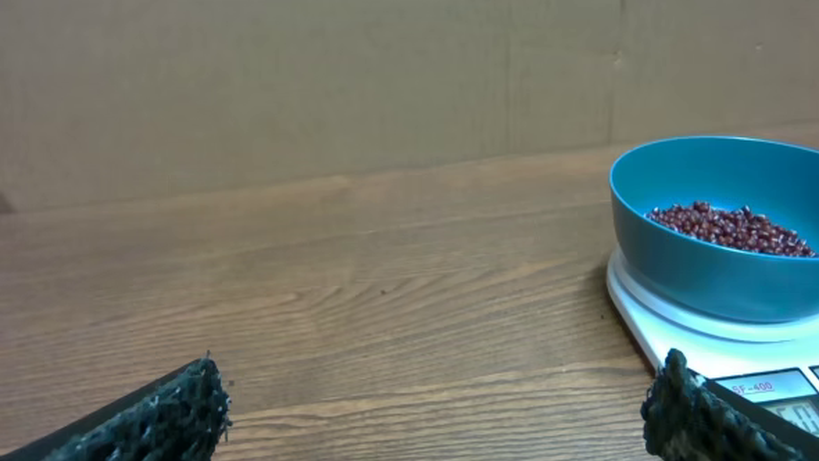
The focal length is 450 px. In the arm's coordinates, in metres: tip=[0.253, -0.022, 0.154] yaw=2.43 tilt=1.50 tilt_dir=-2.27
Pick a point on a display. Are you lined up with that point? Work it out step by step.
Display: at (797, 411)
Going straight down, the gripper lands: below the image
Error right in the image ≈ 0.182 m
Error up in the image ≈ 0.095 m
Image right, in the arm's axes = (cos(yaw), sin(yaw)) = (cos(2.43), sin(2.43)) = (-0.757, 0.653)
Image up, in the arm's axes = (-sin(yaw), cos(yaw)) = (-0.653, -0.757)
Move = error right * image right + error up * image up = 0.182 * (-0.757, 0.653) + 0.095 * (-0.653, -0.757) = (-0.200, 0.047) m
New position = tip + move = (0.253, -0.022) + (-0.200, 0.047) = (0.053, 0.025) m
Distance to move = sqrt((-0.200)^2 + 0.047^2) = 0.205 m
Lined up (within 0.02 m)? 0.205 >= 0.02, so no
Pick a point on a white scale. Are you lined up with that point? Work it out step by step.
White scale: at (803, 365)
Going straight down, the gripper lands: below the image
Error right in the image ≈ 0.203 m
Error up in the image ≈ 0.123 m
Image right, in the arm's axes = (cos(yaw), sin(yaw)) = (cos(2.43), sin(2.43)) = (-0.757, 0.653)
Image up, in the arm's axes = (-sin(yaw), cos(yaw)) = (-0.653, -0.757)
Move = error right * image right + error up * image up = 0.203 * (-0.757, 0.653) + 0.123 * (-0.653, -0.757) = (-0.234, 0.039) m
New position = tip + move = (0.253, -0.022) + (-0.234, 0.039) = (0.019, 0.017) m
Distance to move = sqrt((-0.234)^2 + 0.039^2) = 0.237 m
Lined up (within 0.02 m)? 0.237 >= 0.02, so no
